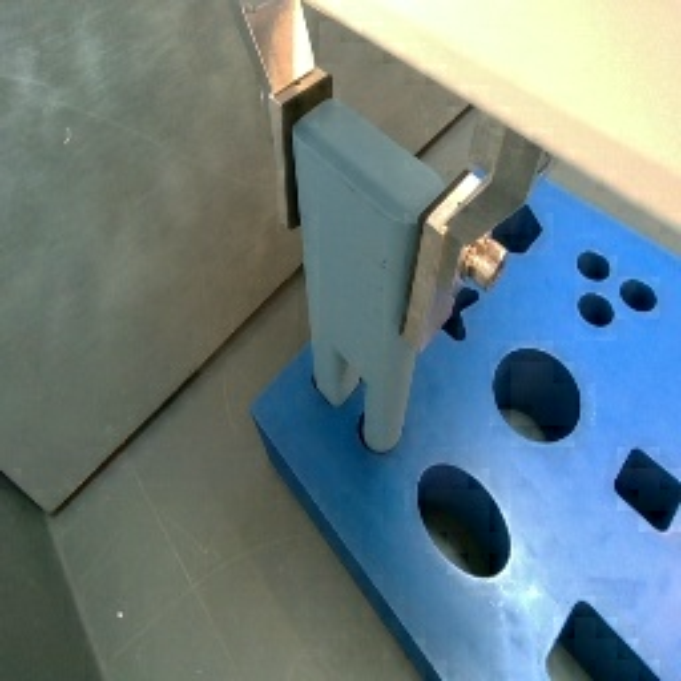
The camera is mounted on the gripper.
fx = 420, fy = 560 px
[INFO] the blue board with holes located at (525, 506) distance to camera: 19.1 cm
